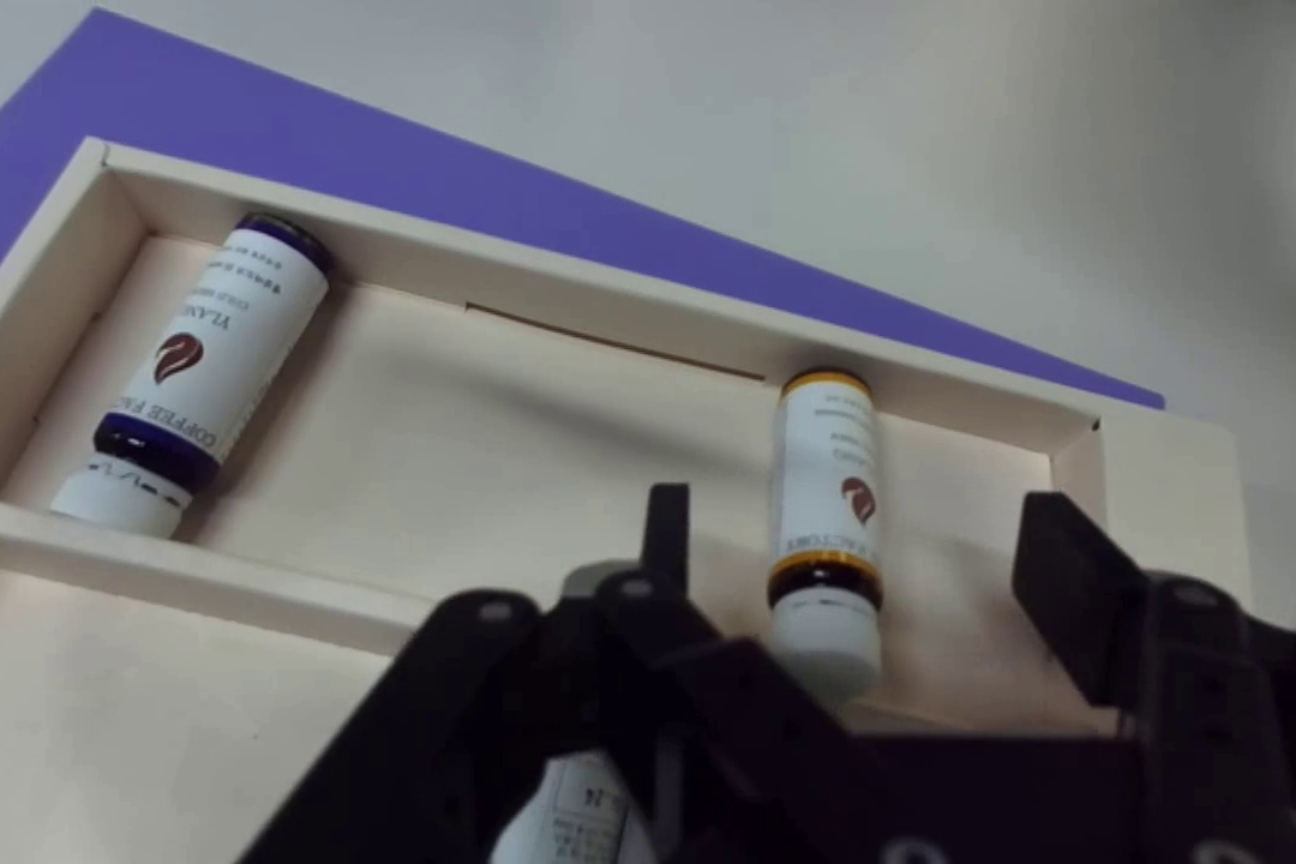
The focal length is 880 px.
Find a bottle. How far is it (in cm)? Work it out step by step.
Pixel: (169, 430)
Opposite edges: (111, 524), (292, 224)
Size in the image = √((292 - 111)² + (524 - 224)²) = 350 px
True size ≈ 7.6 cm
Distance from the camera = focal length × true size / size in the image = 880 × 7.6 / 350 = 19.1 cm
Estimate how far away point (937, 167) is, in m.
0.284
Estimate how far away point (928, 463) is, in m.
0.232
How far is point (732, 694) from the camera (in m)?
0.092
